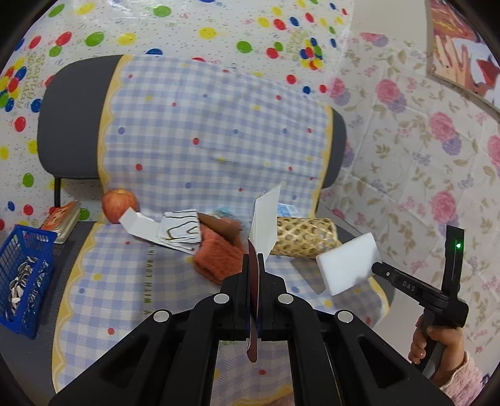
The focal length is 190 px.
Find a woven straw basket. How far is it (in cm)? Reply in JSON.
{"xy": [301, 237], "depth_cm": 33.4}
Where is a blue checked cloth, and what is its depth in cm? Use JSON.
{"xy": [205, 137], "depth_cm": 36.7}
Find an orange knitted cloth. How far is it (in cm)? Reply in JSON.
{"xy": [219, 258], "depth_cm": 26.2}
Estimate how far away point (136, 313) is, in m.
0.183
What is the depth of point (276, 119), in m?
0.429
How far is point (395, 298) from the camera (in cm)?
54.8
